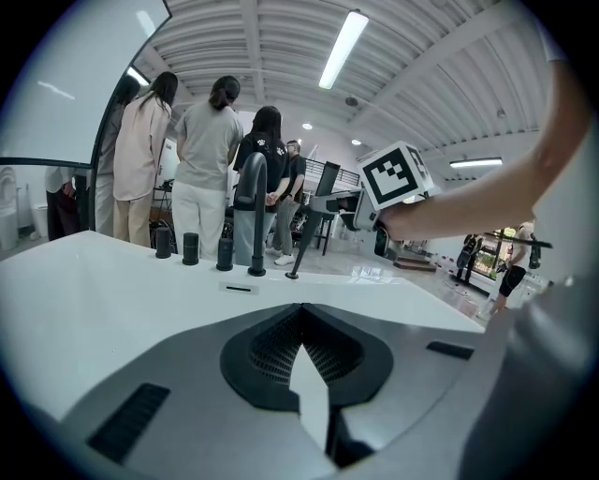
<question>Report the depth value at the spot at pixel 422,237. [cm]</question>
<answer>15.5 centimetres</answer>
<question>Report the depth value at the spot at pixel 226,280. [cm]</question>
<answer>34.0 centimetres</answer>
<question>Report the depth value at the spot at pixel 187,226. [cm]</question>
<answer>74.9 centimetres</answer>
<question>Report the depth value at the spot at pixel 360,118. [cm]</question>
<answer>202.9 centimetres</answer>
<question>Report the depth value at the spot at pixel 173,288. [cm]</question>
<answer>29.8 centimetres</answer>
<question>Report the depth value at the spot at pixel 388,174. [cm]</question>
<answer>14.0 centimetres</answer>
